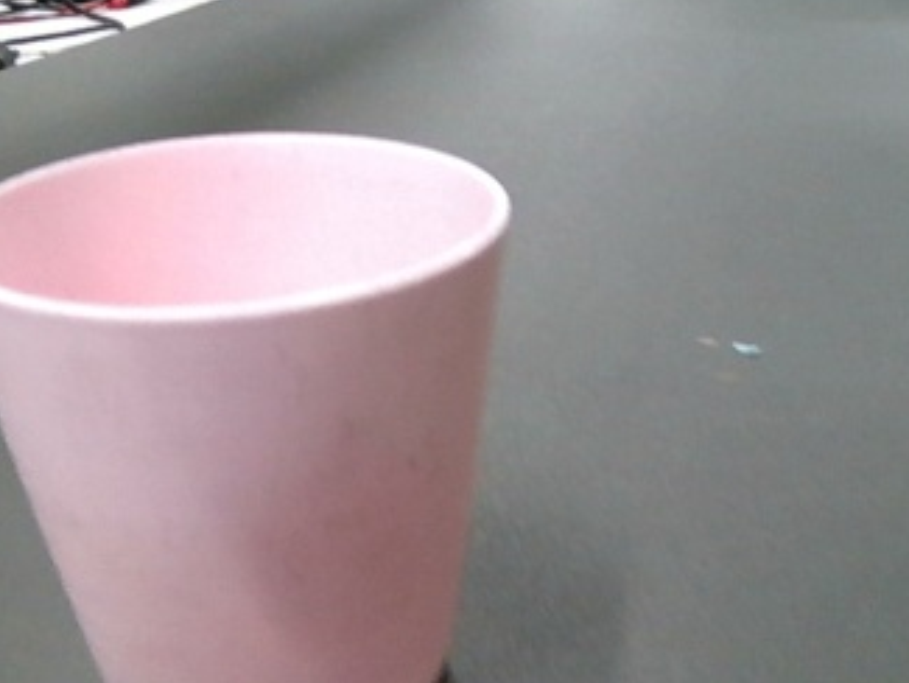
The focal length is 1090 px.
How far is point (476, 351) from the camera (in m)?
0.144
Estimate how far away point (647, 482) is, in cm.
23.5
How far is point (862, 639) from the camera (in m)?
0.189
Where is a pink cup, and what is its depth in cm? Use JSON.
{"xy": [227, 331], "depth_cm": 11.7}
